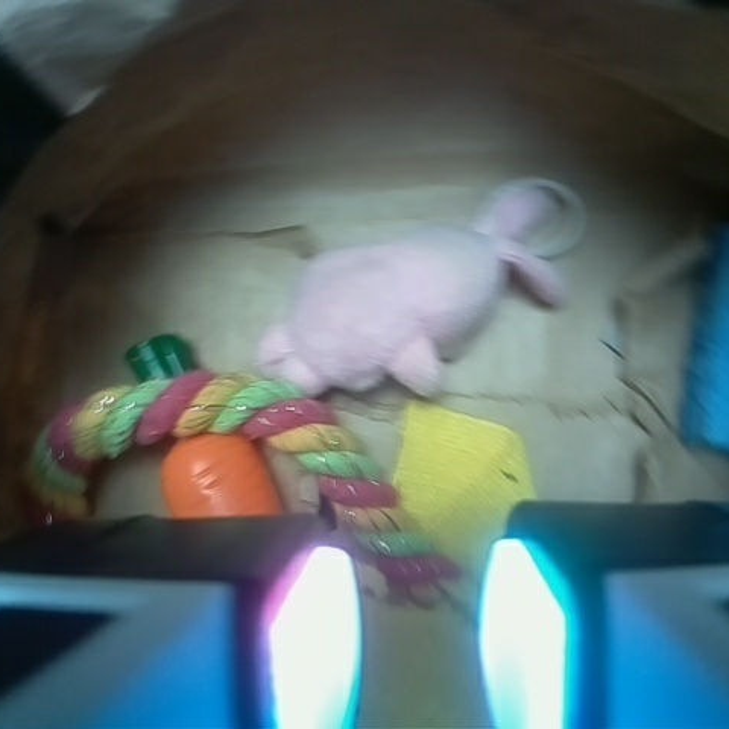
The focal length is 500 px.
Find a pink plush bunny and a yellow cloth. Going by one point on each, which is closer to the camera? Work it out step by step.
Pink plush bunny: pixel (383, 310), depth ≈ 13.9 cm
Yellow cloth: pixel (462, 479), depth ≈ 16.1 cm
Compare the depths: 13.9 < 16.1
Closer: pink plush bunny
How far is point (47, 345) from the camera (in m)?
0.166
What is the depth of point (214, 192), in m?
0.167
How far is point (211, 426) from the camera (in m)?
0.141
